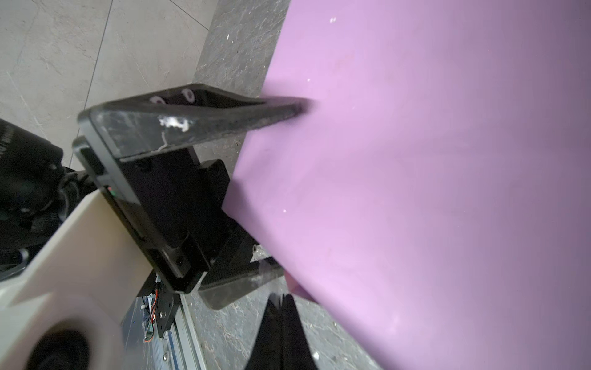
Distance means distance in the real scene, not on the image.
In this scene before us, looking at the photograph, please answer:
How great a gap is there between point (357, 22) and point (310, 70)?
0.022m

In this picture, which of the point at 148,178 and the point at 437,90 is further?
the point at 148,178

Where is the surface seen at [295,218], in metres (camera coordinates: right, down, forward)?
(0.004, 0.011, 0.072)

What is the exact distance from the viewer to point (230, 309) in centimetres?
22.5

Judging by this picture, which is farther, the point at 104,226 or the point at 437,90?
the point at 104,226

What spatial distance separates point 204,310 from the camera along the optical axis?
0.262 m

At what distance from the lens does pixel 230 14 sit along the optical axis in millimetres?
404

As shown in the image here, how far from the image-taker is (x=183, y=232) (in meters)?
0.117

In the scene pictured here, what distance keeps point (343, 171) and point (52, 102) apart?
26.21 inches

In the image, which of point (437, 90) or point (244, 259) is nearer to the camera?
point (437, 90)

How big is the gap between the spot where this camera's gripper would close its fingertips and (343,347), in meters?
0.072

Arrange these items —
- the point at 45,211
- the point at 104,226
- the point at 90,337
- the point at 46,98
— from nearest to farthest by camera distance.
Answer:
the point at 90,337 → the point at 104,226 → the point at 45,211 → the point at 46,98

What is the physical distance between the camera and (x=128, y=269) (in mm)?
106

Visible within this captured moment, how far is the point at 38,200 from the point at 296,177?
0.157 metres

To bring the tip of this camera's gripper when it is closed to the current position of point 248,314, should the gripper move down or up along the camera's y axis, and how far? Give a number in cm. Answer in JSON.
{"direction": "down", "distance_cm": 6.7}

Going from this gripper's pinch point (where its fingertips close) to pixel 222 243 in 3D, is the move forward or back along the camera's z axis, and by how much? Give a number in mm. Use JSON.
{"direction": "forward", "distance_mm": 56}

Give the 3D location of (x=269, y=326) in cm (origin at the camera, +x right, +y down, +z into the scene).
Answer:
(-0.5, 4.6, 7.2)

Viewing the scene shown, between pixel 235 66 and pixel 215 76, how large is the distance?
0.249ft

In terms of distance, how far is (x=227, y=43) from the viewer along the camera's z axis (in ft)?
1.260

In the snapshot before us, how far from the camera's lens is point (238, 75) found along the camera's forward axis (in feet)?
1.064

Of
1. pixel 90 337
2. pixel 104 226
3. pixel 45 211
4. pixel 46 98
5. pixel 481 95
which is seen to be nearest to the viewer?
pixel 481 95

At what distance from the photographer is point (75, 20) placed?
0.427 m

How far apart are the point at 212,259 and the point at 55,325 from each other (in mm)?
83

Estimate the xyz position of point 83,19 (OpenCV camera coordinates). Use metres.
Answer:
(-0.417, -0.325, 0.434)

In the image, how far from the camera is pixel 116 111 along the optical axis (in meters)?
0.079

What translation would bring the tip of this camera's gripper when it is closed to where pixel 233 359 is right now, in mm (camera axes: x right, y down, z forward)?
(-48, 112, 112)

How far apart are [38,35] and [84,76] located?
0.267 feet
